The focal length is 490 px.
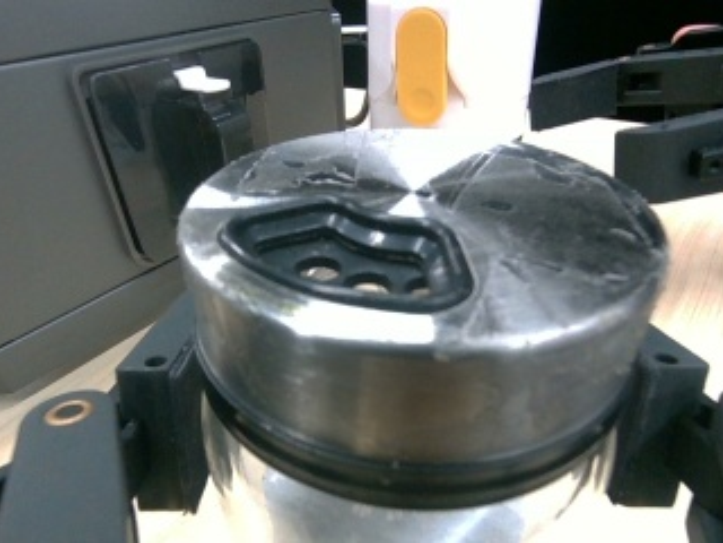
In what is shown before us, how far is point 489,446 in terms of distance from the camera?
6.2 cm

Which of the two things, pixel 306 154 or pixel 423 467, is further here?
pixel 306 154

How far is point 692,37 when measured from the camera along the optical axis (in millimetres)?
275

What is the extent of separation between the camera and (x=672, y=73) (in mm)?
261

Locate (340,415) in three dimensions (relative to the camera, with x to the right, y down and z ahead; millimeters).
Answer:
(-3, 18, 60)

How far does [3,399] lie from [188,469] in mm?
189

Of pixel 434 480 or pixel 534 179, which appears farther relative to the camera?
pixel 534 179

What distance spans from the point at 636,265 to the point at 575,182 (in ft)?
0.08

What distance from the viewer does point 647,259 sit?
68 mm

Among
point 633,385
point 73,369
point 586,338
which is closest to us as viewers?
point 586,338

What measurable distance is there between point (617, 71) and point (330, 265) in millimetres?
273

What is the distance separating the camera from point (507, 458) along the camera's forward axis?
2.49 inches

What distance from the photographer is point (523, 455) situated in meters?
0.06

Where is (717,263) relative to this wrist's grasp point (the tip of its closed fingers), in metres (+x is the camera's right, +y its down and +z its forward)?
(0.207, -0.012, 0.184)

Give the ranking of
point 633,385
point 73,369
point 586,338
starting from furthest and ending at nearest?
point 73,369, point 633,385, point 586,338

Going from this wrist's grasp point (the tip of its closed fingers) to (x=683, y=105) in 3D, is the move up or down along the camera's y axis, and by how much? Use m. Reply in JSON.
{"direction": "up", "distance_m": 0.097}

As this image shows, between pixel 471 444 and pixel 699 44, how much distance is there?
1.018 feet

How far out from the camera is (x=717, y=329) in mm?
246

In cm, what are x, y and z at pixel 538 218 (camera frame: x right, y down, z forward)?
(2.7, -0.8, 7.7)

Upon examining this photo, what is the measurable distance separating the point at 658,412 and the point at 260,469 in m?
0.06

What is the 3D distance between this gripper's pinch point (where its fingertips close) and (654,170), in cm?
15.3

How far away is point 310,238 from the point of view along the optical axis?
0.07 meters

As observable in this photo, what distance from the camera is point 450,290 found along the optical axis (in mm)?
62

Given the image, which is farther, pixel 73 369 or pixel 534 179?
pixel 73 369

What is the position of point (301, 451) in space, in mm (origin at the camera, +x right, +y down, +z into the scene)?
(-8, 24, 65)

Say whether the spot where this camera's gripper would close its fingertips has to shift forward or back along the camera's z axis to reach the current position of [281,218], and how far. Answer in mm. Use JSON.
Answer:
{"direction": "back", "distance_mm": 37}
